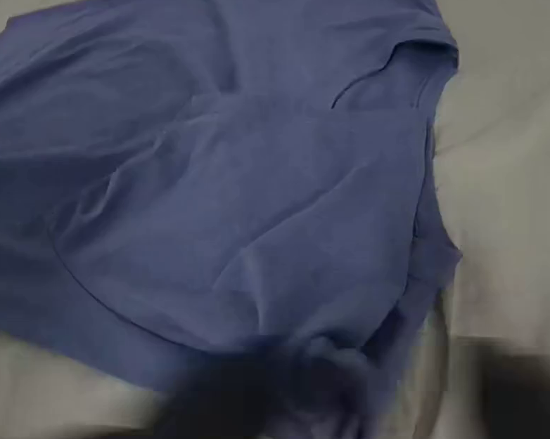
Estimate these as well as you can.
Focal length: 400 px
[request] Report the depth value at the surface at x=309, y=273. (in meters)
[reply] ~0.212 metres.
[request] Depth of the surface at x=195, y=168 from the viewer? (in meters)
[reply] ~0.272 metres.
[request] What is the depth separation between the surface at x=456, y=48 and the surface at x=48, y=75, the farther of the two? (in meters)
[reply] ~0.111 metres.
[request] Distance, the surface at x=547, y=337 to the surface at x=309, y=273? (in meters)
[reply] ~0.125 metres.
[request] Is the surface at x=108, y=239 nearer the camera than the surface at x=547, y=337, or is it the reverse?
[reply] The surface at x=547, y=337.
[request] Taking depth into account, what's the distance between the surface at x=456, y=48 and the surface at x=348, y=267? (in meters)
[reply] ~0.195 metres.
